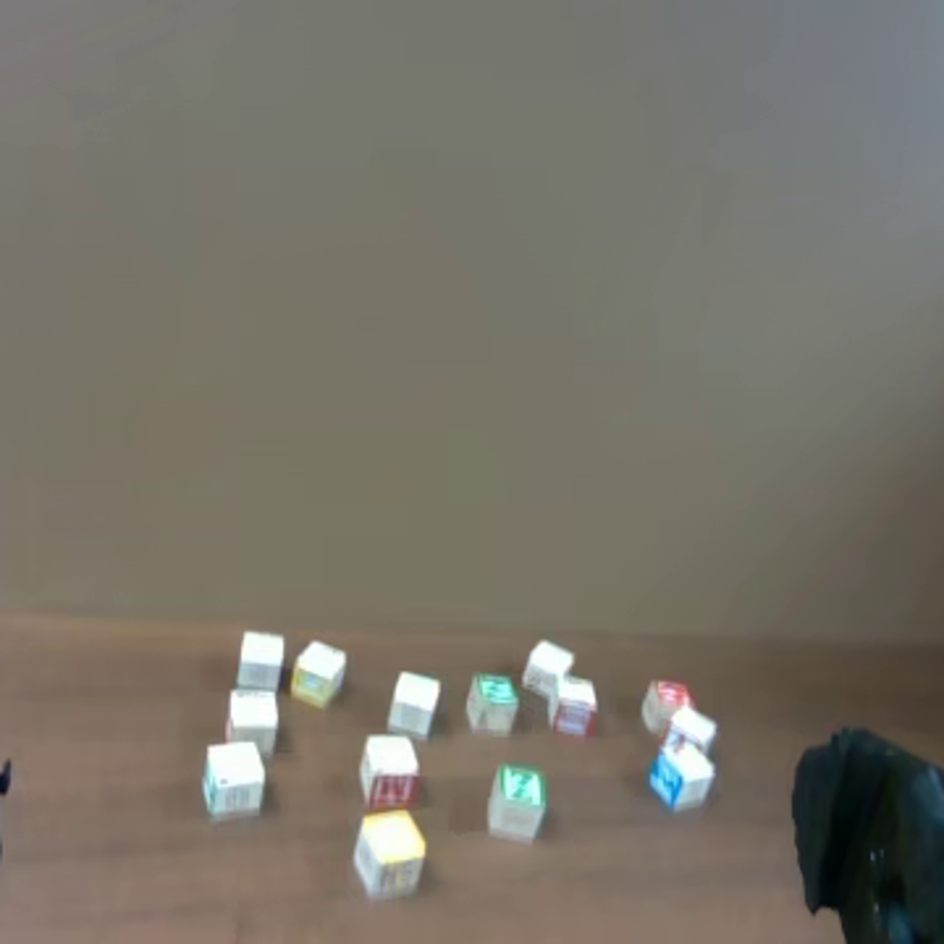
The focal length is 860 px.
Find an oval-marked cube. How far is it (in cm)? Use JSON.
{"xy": [520, 782], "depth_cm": 55.4}
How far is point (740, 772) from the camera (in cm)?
66.0
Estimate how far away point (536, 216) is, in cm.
61.4
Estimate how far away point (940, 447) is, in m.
0.81
